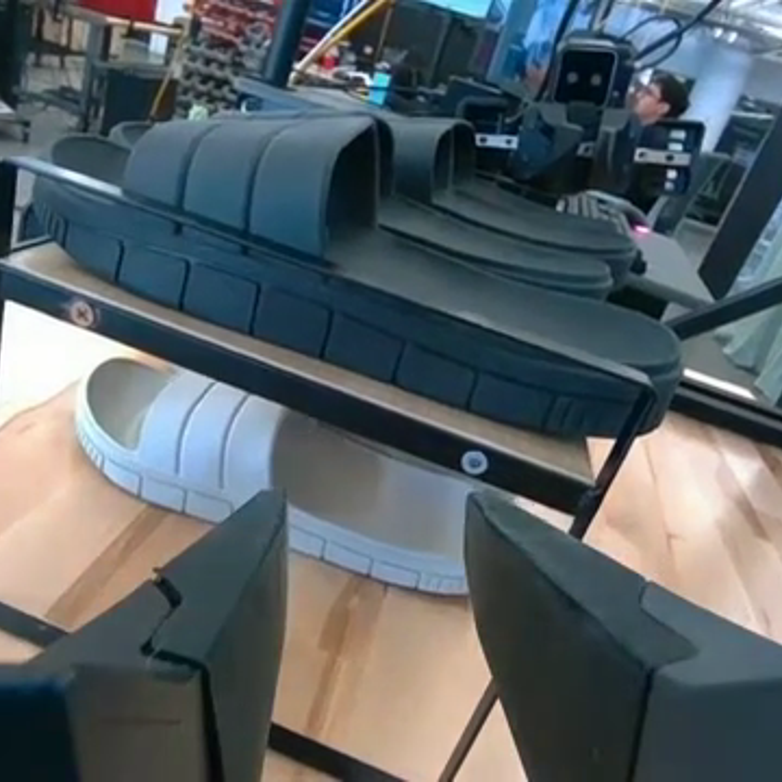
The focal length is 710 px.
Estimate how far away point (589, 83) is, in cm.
50.1
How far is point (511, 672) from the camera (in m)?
0.09
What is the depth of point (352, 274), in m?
0.21
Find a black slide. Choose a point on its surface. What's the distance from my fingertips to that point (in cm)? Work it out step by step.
Where the fingertips would meet: at (380, 521), depth ≈ 11.0 cm
Black slide: at (237, 237), depth ≈ 21.2 cm
Forward = object depth - fingertip depth = 21.2 - 11.0 = 10.2 cm
Right of the fingertips ≈ -3.3 cm
Down from the fingertips ≈ -6.7 cm
Straight-line distance = √(forward² + right² + down²) = √(10.2² + (-3.3)² + (-6.7)²) = 12.6 cm
